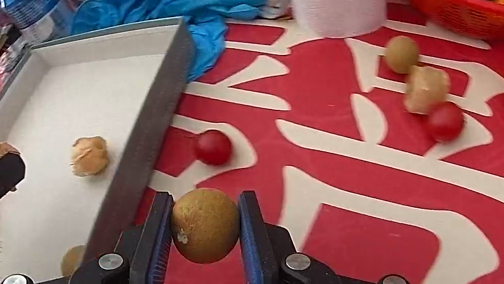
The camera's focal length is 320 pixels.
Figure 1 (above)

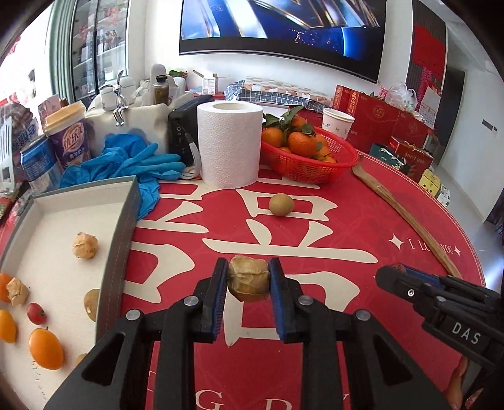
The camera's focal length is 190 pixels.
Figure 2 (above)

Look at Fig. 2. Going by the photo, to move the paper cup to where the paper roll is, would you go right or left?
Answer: left
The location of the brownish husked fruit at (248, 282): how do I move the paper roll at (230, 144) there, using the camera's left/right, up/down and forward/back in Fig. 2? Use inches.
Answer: 0.8 right, 4.6 down and 4.0 back
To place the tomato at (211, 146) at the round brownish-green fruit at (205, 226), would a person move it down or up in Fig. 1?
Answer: down
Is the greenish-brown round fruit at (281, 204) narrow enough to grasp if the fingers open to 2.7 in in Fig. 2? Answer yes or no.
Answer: yes
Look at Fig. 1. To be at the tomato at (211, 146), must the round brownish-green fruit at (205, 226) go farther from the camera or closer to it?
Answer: farther
